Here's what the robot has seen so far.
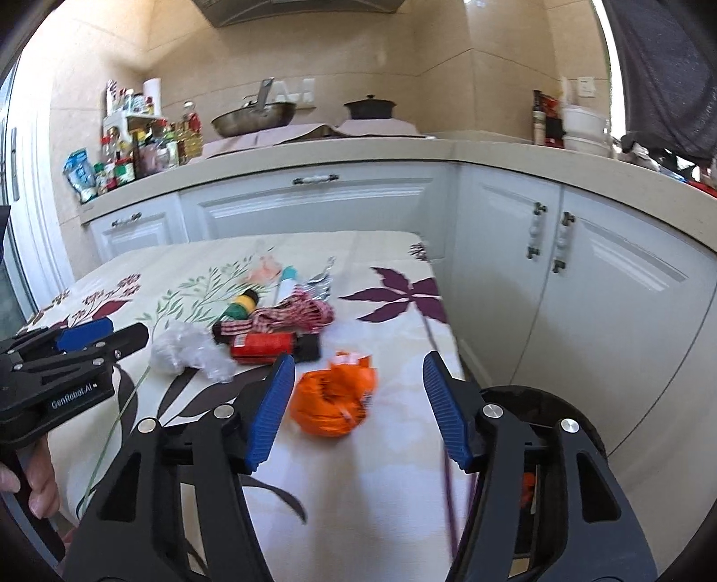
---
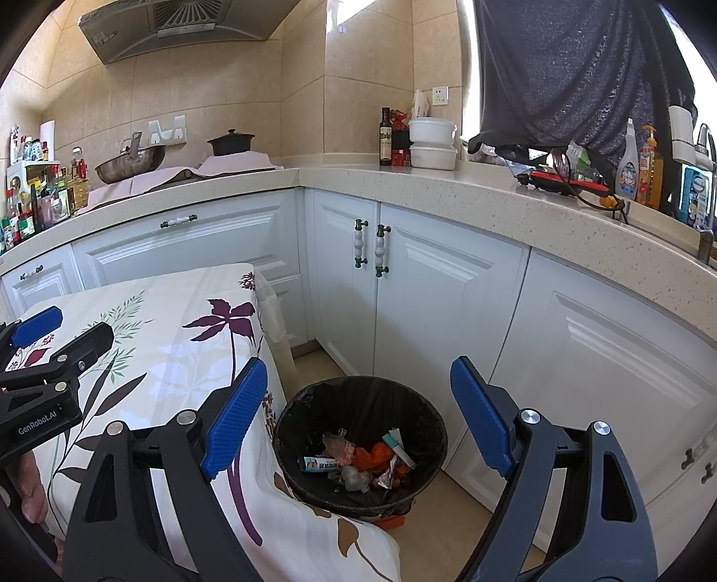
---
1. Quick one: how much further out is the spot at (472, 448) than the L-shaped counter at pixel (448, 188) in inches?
4.8 inches
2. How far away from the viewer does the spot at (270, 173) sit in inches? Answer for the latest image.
30.1 inches
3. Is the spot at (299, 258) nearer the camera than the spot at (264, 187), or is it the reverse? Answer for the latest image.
the spot at (264, 187)
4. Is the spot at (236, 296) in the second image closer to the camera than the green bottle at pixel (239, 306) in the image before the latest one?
no
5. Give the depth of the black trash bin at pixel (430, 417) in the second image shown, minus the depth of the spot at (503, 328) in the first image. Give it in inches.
-8.9 inches
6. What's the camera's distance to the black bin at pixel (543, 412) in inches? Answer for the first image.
13.1 inches
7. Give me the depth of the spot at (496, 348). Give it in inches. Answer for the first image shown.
26.9 inches
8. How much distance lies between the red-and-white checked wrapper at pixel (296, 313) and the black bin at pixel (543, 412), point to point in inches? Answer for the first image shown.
15.7 inches
